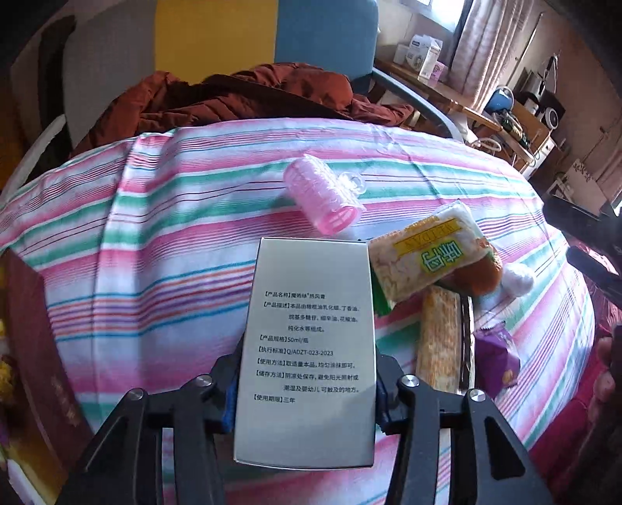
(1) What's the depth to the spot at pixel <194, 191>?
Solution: Roughly 18.8cm from the viewpoint.
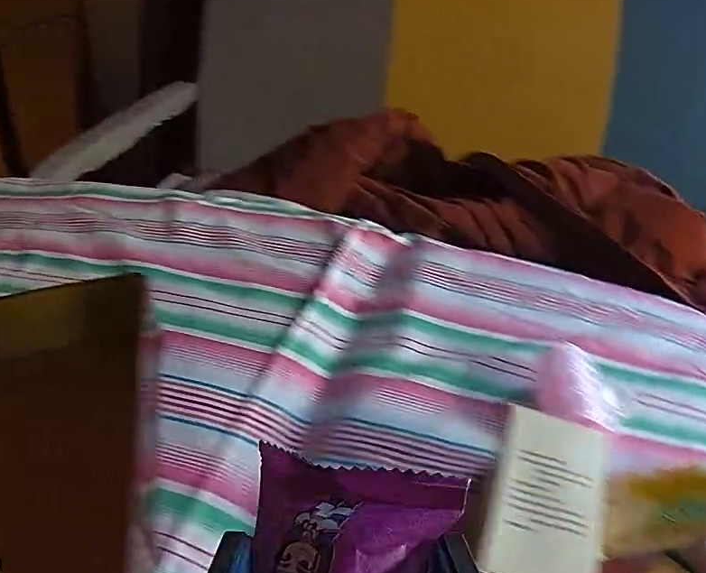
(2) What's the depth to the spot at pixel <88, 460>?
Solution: Roughly 28.7cm from the viewpoint.
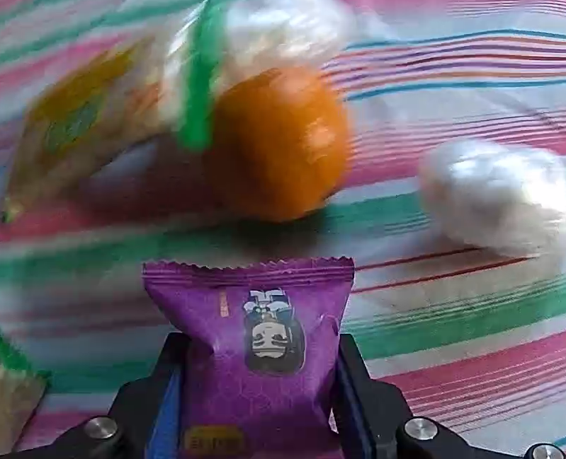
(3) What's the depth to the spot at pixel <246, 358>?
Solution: Roughly 9.6cm from the viewpoint.
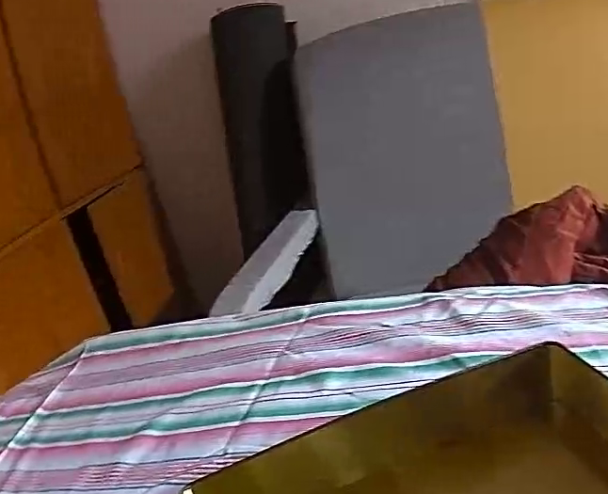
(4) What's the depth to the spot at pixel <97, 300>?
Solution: Roughly 122.8cm from the viewpoint.
